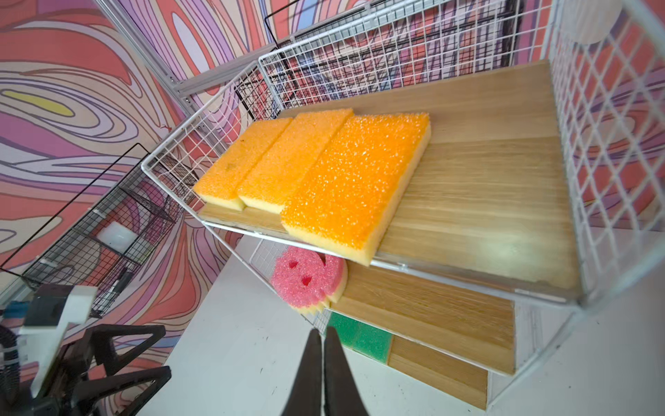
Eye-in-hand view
Prompt: Give me the range from the camera to the spot at (169,111). Round it. Say it as you would aloud.
Response: seventy-one centimetres

Prompt: what is distance of the spot at (310,159) to the camera
Round it. Say it as you would aloud.
Response: twenty centimetres

Prompt: Tell me how much more distant the spot at (221,336) is than the spot at (306,264). Round it. Say it as you would aloud.
Response: thirty-three centimetres

Prompt: Give me the range from the camera to the spot at (191,239). Round it. Say it as you would aloud.
Response: seventy-nine centimetres

